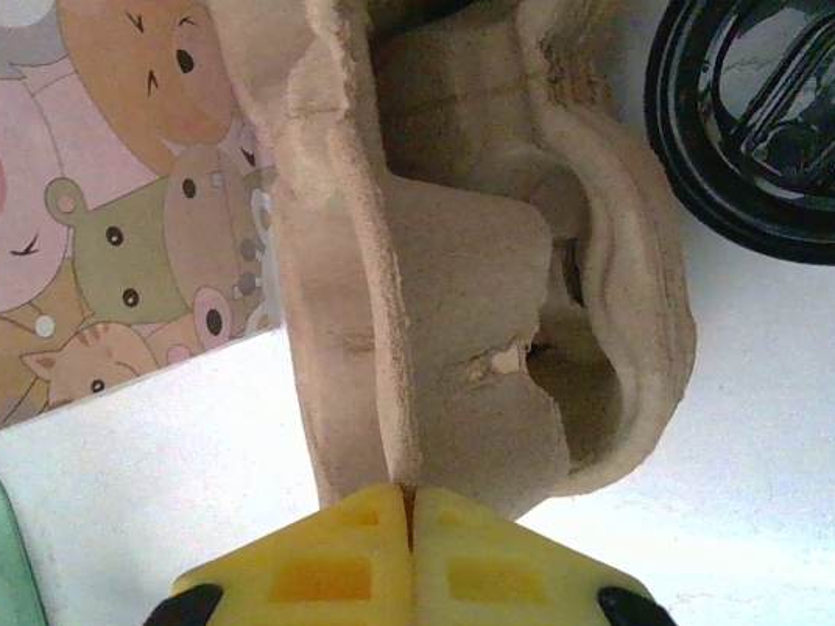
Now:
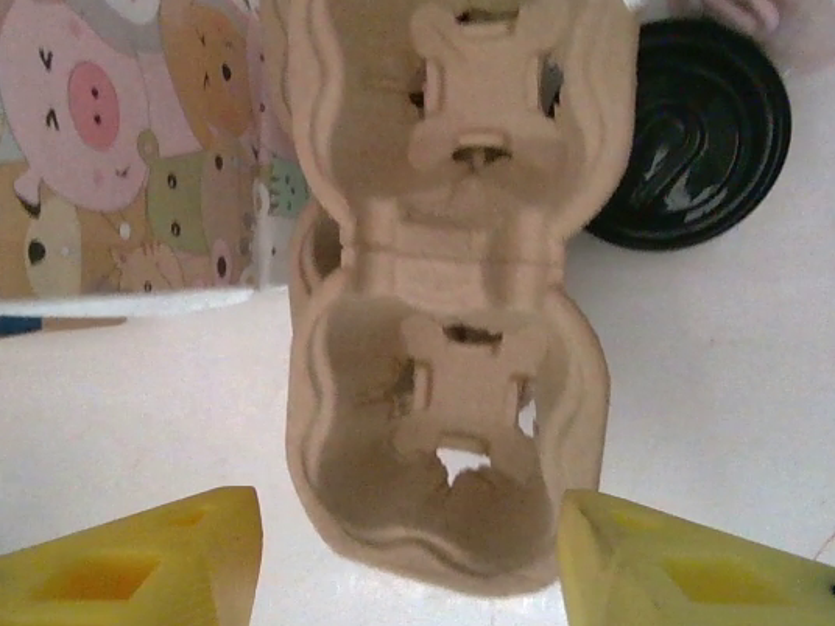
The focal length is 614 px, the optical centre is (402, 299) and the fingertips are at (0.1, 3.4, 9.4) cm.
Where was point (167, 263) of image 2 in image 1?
[125, 346]
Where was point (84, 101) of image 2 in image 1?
out of view
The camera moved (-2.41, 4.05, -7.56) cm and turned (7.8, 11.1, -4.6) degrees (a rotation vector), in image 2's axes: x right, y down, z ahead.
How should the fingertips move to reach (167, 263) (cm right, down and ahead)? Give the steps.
Match in image 1: (125, 346)
Lens distortion: small
Without the rotation = (125, 346) rotated by (-7.8, -11.1, 4.6) degrees = (-48, 412)
Disparity in x = -48 - 167 = -215 px
Pixels from centre = -48 - 402 = -450 px
Depth = (focal length * move right - pixels from centre * move ahead) / disparity = (614 * (-2.41) - (-450) * (-7.56)) / (-215) = (-1479.74 - 3402) / (-215) = -4881.74 / (-215) = 22.7 cm
Right of the camera = (x - centre x) * depth / focal length = (167 - 402) * 22.7 / 614 = -8.7 cm
Down from the camera = (y - centre y) * depth / focal length = (263 - 299) * 22.7 / 614 = -1.3 cm
From the fingertips = (right, down, depth) - fingertips = (-8.7, -1.3, 22.7) - (0.1, 3.4, 9.4) = (-8.8, -4.7, 13.3) cm
Would the fingertips close on that exact spot? no
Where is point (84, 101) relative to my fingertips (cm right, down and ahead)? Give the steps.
Match in image 1: out of view, so can't triangulate
Estimated depth: about 18.8 cm
Right of the camera = (x - centre x) * depth / focal length = (84 - 402) * 18.8 / 614 = -9.7 cm
Down from the camera = (y - centre y) * depth / focal length = (101 - 299) * 18.8 / 614 = -6.1 cm
From the fingertips = (right, down, depth) - fingertips = (-9.7, -6.1, 18.8) - (0.1, 3.4, 9.4) = (-9.8, -9.5, 9.4) cm
Would the fingertips close on that exact spot? no
